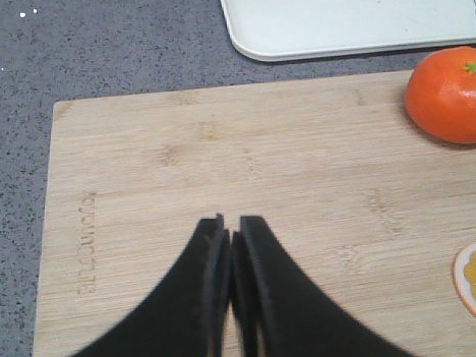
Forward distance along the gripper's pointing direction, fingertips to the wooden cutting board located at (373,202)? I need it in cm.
Around 19.5 centimetres.
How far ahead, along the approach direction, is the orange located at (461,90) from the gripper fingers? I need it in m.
Around 0.228 metres.
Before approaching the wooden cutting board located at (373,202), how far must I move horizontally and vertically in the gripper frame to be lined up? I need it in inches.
3.8 inches to the right / 3.4 inches down.
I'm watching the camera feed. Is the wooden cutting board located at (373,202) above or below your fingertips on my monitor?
Above.
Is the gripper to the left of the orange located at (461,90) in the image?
Yep.
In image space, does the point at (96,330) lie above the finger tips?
Nope.
